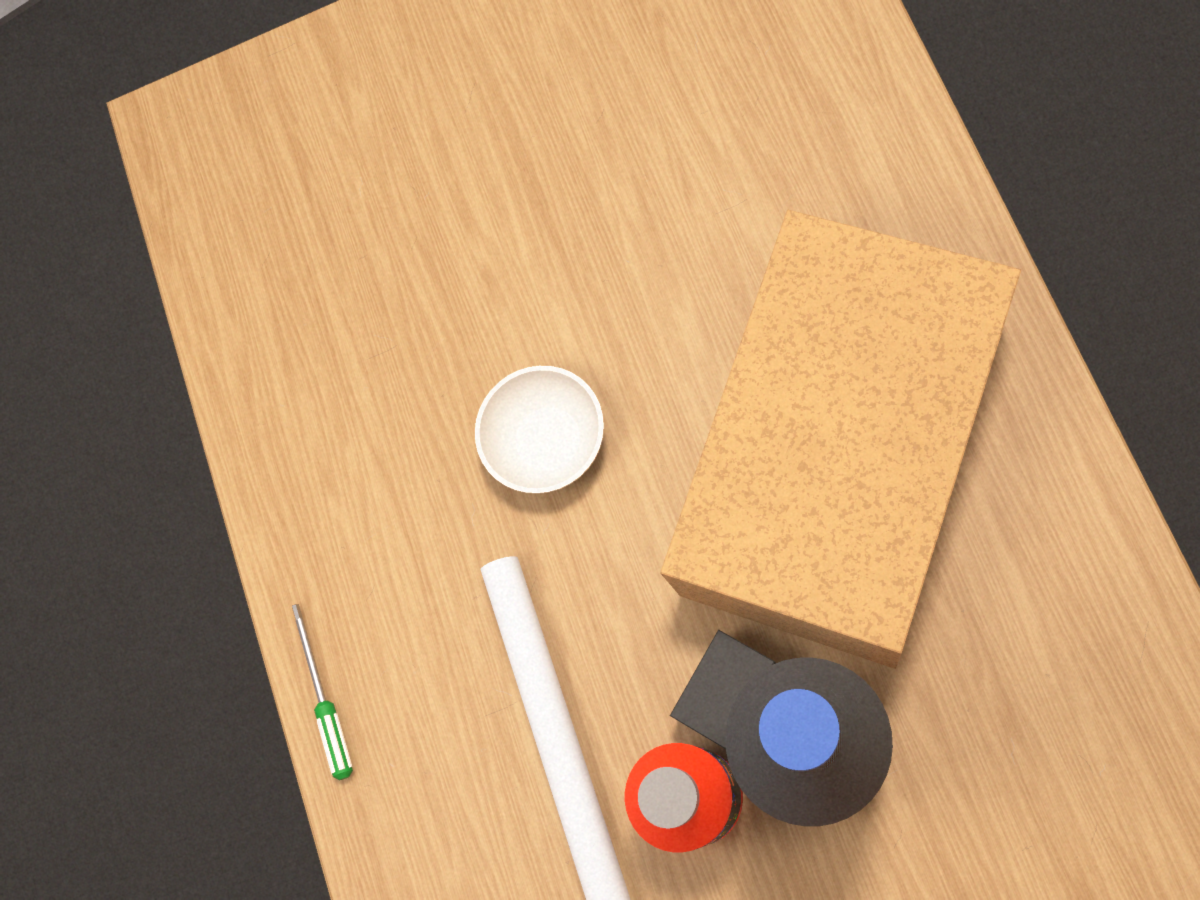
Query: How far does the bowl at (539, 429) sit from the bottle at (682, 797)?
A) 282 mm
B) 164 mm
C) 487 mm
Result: A
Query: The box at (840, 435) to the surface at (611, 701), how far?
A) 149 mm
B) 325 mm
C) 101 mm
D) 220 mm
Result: D
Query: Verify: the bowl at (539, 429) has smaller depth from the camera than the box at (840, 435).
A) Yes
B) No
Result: B
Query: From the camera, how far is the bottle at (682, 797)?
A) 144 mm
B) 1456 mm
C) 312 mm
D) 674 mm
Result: D
